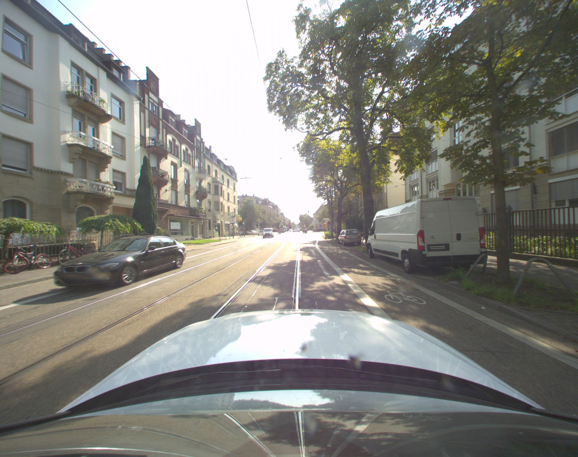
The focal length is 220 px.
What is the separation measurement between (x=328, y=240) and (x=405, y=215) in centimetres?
2330

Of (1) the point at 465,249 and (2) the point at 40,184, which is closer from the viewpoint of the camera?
(1) the point at 465,249

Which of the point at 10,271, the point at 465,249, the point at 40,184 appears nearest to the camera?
the point at 465,249

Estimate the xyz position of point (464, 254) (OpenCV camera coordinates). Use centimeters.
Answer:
(530, 85, 670)

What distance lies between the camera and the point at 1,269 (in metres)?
8.07

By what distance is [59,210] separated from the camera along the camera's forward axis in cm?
1533

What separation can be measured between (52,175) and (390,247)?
2226 centimetres

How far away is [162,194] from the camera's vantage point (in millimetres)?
27337

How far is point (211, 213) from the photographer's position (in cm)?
4211

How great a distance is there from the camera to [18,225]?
9.67 m

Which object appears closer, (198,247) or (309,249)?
(309,249)

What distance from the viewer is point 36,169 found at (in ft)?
46.5

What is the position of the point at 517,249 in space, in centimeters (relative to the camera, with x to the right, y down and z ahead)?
(928, 91, 896)

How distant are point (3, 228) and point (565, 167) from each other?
2810cm

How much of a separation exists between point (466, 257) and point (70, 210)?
23681 mm

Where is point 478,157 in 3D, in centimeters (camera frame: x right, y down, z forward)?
(476, -176, 554)

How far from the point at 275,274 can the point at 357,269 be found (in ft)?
10.3

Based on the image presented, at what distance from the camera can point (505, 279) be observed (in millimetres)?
5098

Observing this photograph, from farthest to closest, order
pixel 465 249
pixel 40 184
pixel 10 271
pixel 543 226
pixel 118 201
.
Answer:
pixel 118 201, pixel 40 184, pixel 543 226, pixel 10 271, pixel 465 249

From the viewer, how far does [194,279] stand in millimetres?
6925

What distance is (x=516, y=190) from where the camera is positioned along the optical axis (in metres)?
14.7

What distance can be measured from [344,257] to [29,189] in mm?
20212

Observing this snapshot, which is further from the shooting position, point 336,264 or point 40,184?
point 40,184
